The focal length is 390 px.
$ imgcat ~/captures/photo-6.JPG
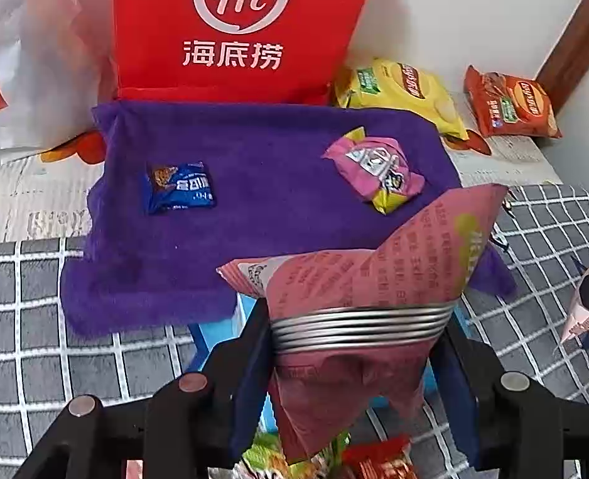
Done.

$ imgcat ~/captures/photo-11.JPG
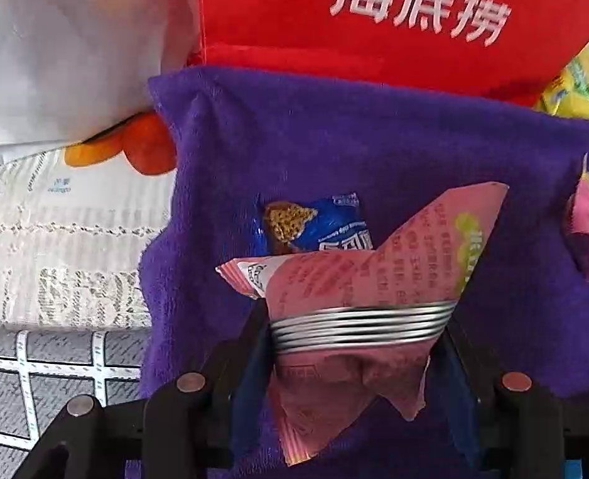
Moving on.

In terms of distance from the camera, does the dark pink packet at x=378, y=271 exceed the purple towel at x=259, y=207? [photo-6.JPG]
No.
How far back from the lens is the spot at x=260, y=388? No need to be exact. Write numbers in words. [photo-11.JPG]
Nine centimetres.
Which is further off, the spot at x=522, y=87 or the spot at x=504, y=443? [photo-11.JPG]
The spot at x=522, y=87.
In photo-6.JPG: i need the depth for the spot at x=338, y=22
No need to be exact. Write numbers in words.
Thirty-two centimetres.
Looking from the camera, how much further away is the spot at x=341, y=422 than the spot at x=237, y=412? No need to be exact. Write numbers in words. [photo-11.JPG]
Three centimetres.
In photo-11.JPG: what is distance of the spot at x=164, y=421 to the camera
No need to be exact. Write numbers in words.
Seven centimetres.
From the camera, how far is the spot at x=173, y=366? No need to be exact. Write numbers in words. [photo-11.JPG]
Fourteen centimetres.
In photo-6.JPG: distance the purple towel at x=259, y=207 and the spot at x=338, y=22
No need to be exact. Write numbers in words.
Nineteen centimetres.
